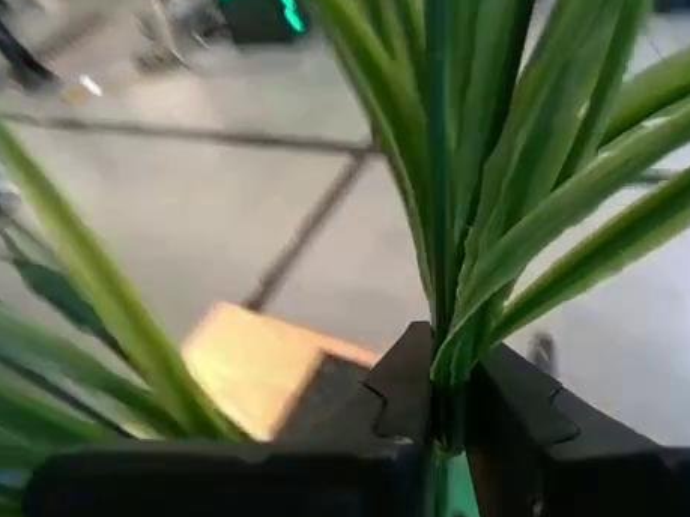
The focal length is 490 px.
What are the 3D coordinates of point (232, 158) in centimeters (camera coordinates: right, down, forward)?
(-48.3, -43.3, 216.0)

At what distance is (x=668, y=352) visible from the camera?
106.2 centimetres

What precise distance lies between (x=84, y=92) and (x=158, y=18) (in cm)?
67.3

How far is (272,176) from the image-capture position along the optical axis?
1.982 m

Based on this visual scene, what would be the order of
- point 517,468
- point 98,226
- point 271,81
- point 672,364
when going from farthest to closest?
point 271,81, point 98,226, point 672,364, point 517,468

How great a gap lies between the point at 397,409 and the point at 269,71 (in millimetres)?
2826

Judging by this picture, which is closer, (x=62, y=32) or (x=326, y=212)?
(x=326, y=212)

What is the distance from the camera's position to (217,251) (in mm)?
1750

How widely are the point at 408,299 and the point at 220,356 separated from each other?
42.11 inches

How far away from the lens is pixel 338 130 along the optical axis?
2085 millimetres

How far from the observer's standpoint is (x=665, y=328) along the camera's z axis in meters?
1.103

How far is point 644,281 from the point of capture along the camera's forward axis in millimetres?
1203

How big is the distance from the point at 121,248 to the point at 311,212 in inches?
30.10

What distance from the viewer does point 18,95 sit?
3430mm

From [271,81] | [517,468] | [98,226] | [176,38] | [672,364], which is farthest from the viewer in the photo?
[176,38]

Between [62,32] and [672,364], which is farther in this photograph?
[62,32]

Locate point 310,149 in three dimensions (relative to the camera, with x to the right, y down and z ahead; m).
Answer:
(-0.139, -0.452, 2.042)

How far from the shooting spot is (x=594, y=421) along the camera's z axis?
0.200 feet

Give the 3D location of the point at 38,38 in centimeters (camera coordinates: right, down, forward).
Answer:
(-229.5, -165.7, 385.0)

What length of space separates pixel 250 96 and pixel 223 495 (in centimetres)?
266.3

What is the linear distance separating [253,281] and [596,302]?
101.9 cm

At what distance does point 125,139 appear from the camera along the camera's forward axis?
8.464 ft
